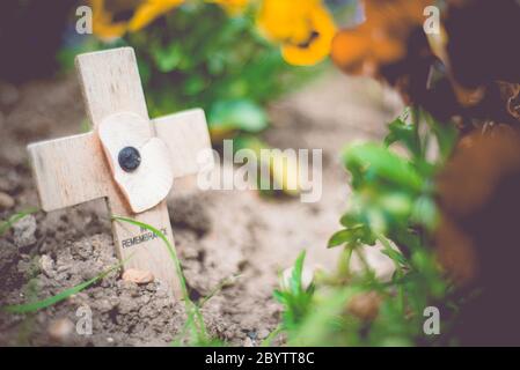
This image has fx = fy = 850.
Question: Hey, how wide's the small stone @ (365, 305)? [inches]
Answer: 0.5 in

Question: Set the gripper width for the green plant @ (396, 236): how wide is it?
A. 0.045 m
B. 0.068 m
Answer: A. 0.045 m

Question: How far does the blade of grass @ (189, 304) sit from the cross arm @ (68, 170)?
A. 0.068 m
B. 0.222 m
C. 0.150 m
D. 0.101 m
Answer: A. 0.068 m

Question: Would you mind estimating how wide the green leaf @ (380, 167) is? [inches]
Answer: 0.5 in

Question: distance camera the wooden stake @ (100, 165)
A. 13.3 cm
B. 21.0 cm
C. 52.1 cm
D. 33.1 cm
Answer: D. 33.1 cm

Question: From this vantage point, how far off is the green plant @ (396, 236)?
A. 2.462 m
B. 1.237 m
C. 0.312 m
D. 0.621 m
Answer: C. 0.312 m

